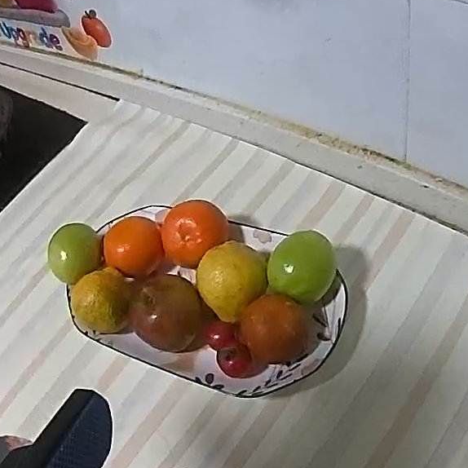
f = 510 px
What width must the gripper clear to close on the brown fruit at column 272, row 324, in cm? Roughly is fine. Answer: ~5 centimeters
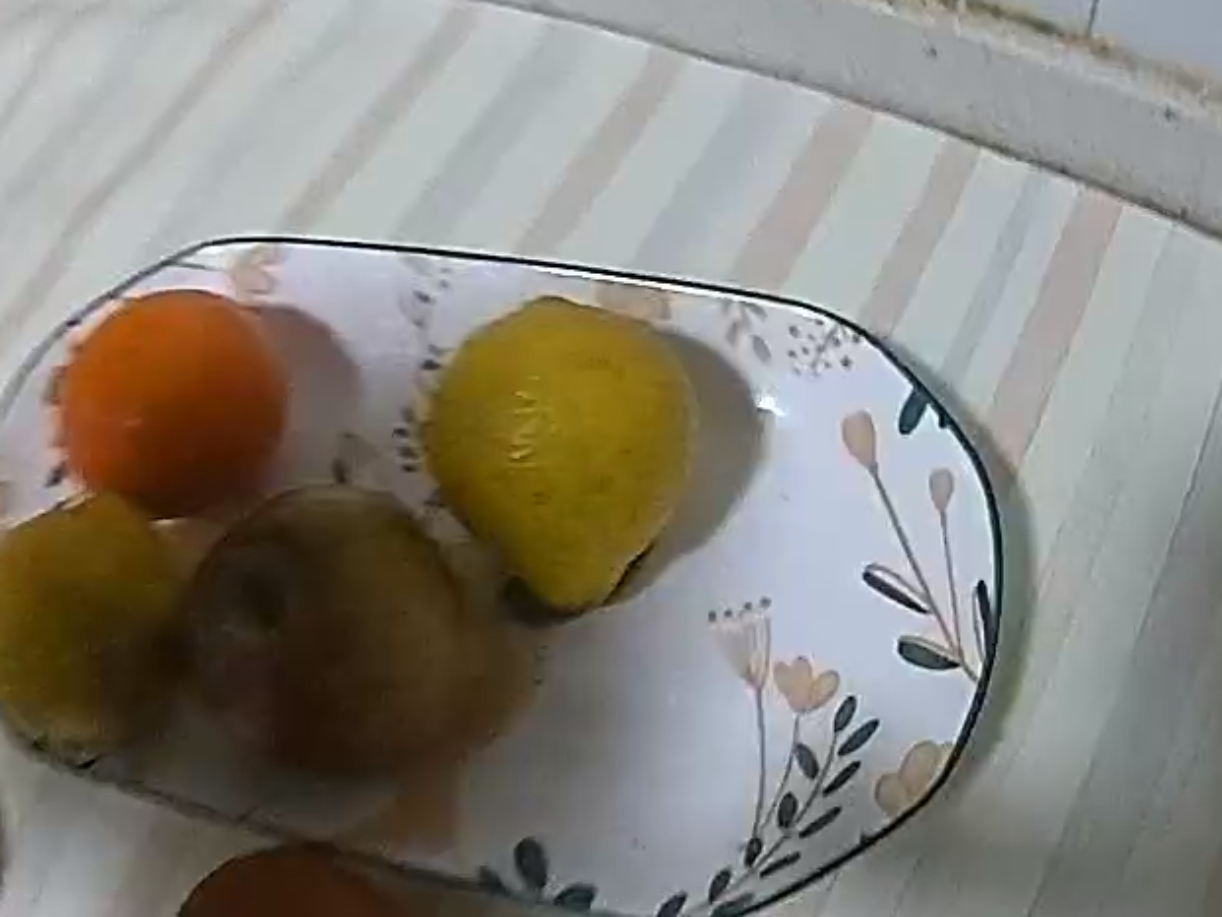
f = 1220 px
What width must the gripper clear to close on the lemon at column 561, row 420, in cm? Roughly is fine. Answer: ~6 centimeters
